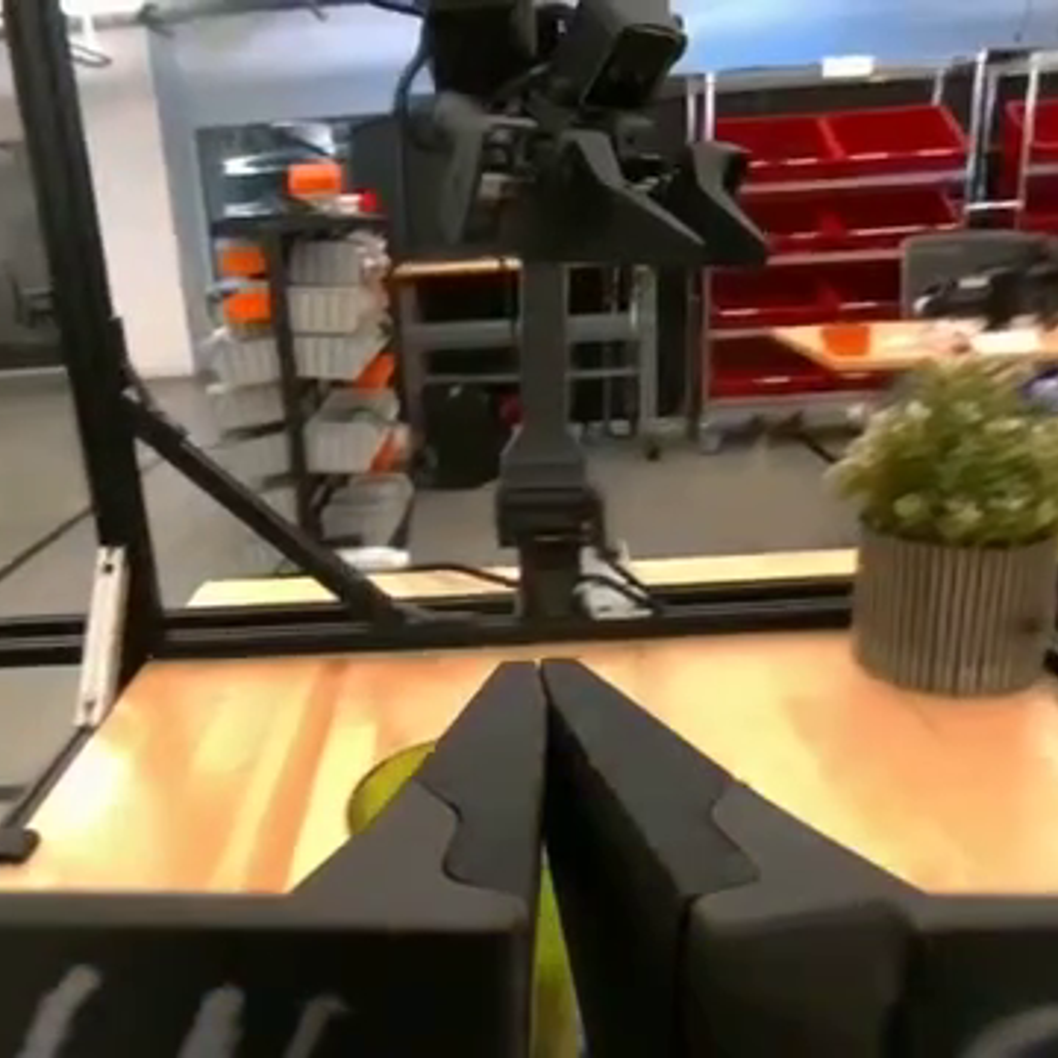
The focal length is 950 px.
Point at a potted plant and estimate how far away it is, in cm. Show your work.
Position in the image: (974, 468)
Endpoints: (885, 679), (1029, 374)
Apparent size = sqrt((1029 - 885)^2 + (679 - 374)^2) = 337 px
True size: about 23.6 cm
Depth = focal length * true size / apparent size = 950 * 23.6 / 337 = 66.5 cm
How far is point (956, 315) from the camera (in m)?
2.663
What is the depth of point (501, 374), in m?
4.089
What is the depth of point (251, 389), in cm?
280.6
